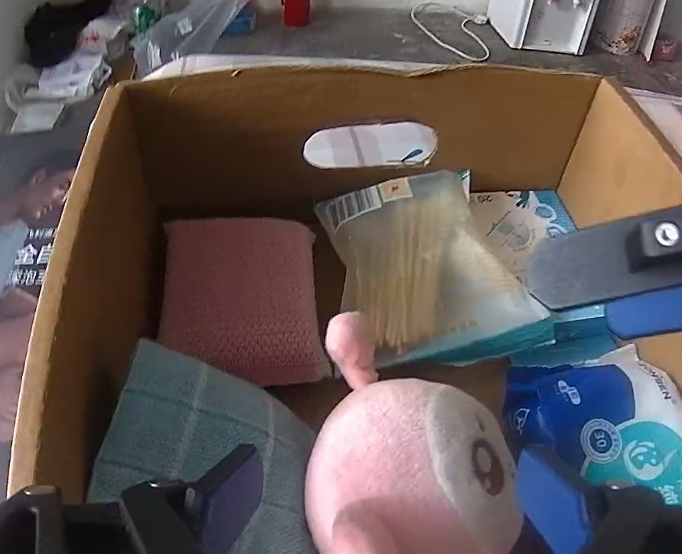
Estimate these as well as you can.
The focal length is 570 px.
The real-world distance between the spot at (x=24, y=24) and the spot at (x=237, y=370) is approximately 170.2 cm.
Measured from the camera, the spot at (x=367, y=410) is 18.1 cm away.
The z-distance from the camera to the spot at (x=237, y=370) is 26.5 cm.
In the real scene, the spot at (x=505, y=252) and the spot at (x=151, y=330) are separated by 20.3 cm, point to point.
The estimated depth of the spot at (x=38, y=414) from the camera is 15.2 cm.
